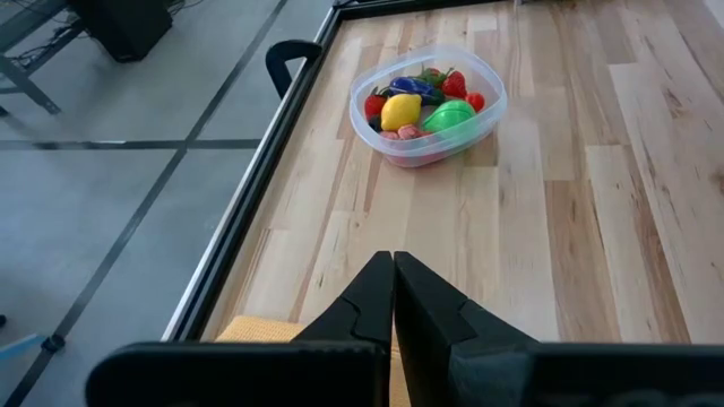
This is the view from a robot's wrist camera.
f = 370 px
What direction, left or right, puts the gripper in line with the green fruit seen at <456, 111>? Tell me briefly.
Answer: Pretty sure it's right.
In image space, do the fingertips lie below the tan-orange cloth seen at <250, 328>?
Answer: No.
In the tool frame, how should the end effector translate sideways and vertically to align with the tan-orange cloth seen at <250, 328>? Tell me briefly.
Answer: Go 11.6 centimetres left and 16.4 centimetres down.
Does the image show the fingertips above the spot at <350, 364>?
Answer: Yes.
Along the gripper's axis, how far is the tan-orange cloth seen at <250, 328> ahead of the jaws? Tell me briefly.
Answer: The tan-orange cloth seen at <250, 328>: 18.2 centimetres.
